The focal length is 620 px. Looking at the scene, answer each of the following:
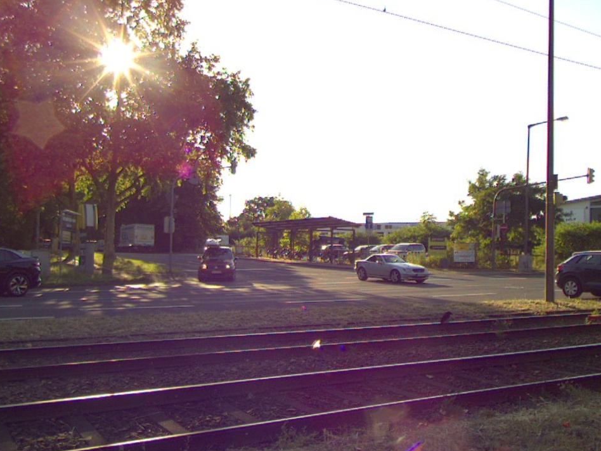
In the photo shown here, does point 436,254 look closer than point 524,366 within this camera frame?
No

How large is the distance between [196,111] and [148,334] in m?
29.0

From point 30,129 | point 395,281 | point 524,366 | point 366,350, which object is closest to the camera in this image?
point 524,366

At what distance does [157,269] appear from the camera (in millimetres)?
33183

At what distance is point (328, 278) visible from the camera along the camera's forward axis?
2851cm

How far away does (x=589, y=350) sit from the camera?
9.96 meters

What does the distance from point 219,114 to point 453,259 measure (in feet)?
65.2

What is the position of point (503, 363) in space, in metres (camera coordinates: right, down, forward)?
(2.70, 1.78, 8.52)

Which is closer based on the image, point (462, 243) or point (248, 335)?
point (248, 335)

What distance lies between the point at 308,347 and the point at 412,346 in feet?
5.42

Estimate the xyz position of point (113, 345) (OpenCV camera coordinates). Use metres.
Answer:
(-2.84, 1.74, 9.24)

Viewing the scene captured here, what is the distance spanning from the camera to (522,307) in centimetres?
1567

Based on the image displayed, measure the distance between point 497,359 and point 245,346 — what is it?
3.54 meters

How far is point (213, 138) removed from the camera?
44.8 m

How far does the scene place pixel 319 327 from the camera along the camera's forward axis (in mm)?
11343

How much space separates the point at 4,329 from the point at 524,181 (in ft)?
137

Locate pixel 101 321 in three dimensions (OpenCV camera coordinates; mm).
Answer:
(-3457, 1593, 10593)

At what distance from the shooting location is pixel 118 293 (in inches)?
753

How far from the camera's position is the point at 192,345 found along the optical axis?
9540 mm

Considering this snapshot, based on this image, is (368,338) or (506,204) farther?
(506,204)

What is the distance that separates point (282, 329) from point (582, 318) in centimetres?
762

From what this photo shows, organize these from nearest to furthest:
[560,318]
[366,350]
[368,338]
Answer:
1. [366,350]
2. [368,338]
3. [560,318]

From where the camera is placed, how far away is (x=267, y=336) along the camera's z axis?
10.6 metres
